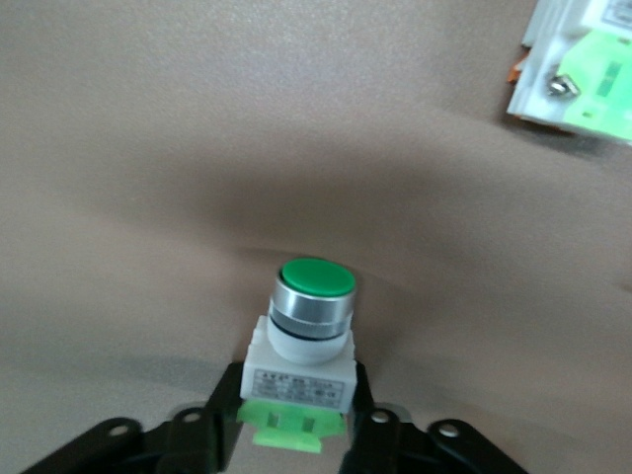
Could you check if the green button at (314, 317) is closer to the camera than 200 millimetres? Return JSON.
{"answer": true}
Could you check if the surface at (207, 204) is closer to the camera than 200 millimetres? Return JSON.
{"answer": true}
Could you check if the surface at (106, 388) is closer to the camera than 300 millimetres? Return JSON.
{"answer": true}
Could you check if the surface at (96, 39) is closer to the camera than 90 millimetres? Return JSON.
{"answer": false}
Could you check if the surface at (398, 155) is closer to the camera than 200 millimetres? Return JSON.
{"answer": true}
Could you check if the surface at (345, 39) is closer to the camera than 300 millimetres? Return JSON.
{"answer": true}
